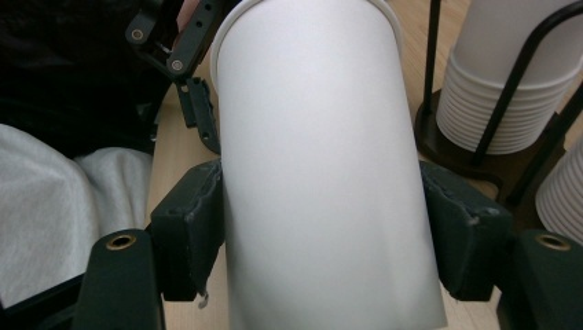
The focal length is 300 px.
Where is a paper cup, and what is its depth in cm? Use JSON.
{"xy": [330, 259], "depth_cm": 6.7}
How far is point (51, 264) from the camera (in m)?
0.22
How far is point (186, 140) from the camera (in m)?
0.34
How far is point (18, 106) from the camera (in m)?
0.29
